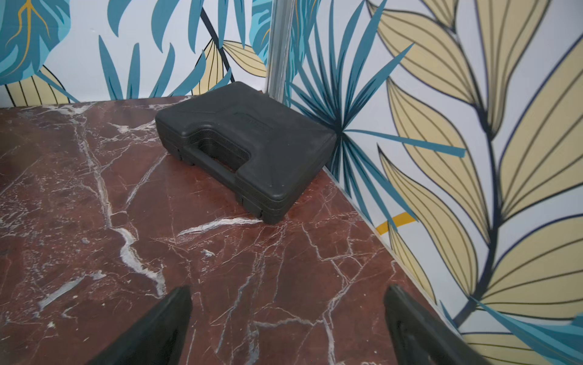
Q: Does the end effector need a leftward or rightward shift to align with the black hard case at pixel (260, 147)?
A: left
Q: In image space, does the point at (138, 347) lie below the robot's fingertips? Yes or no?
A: yes
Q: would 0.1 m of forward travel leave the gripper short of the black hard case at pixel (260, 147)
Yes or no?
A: yes
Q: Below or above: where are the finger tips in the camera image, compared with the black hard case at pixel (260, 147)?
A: below
